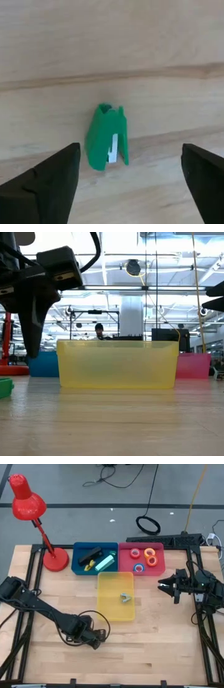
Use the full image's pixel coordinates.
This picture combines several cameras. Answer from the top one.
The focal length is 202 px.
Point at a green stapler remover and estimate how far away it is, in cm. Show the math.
Position in the image: (108, 145)
Edge pixels: (103, 103), (107, 162)
Size in the image = √((107 - 103)² + (162 - 103)²) = 59 px
Physical size ≈ 3.7 cm
Depth = focal length · physical size / size in the image = 202 · 3.7 / 59 = 12.7 cm
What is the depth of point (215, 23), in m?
0.127
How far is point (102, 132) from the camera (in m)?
0.118
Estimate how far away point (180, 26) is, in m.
0.123
